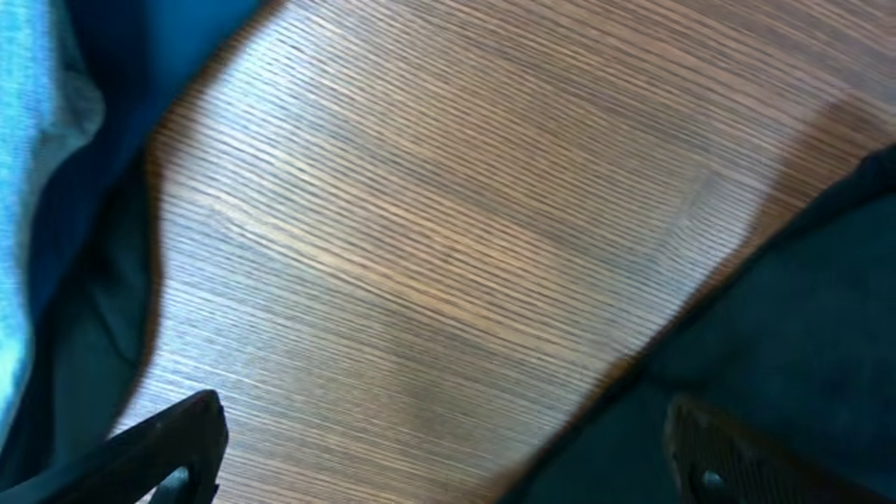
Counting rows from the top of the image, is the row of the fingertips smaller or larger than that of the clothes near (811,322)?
larger
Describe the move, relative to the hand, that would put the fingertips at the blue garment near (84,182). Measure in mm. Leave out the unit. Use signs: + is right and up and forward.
-118, 28, 71
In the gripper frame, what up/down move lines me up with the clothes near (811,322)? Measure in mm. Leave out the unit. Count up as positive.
-39
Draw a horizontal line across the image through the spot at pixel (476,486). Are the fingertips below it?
no
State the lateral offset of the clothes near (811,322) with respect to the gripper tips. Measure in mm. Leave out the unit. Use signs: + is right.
155
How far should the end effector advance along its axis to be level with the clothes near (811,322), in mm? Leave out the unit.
89
